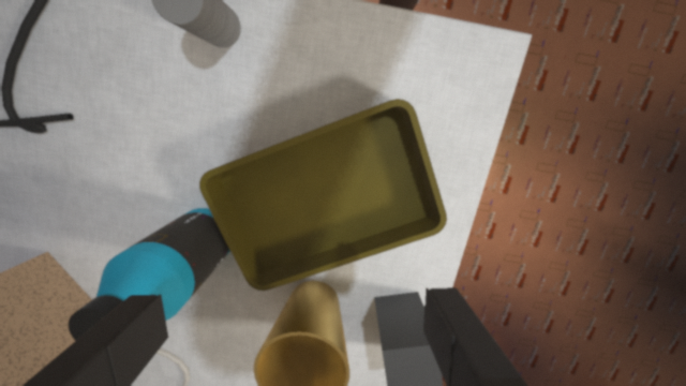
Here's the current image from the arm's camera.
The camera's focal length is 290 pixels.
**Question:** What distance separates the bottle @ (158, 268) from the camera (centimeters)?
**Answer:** 20.4 cm

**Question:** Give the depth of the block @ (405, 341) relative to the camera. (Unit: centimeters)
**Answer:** 25.7 cm

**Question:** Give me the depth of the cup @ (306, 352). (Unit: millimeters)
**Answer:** 297 mm

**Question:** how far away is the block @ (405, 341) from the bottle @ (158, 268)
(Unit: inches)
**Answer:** 8.1 in

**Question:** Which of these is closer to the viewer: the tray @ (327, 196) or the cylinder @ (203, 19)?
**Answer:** the cylinder

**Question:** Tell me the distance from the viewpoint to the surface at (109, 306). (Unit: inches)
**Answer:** 6.9 in

